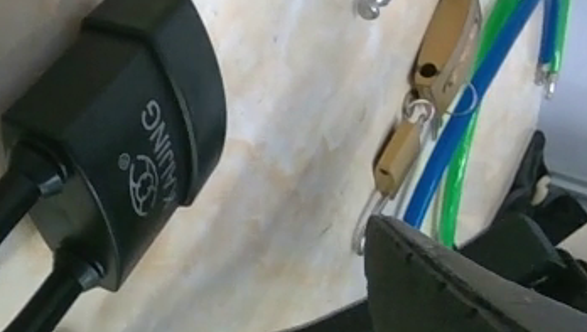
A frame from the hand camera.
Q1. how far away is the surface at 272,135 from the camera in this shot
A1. It's about 10.9 inches away.

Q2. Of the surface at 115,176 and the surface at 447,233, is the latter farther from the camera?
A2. Yes

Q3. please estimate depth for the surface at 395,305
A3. Estimated at 5.3 inches.

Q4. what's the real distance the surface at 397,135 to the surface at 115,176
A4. Best guess: 11.0 inches.

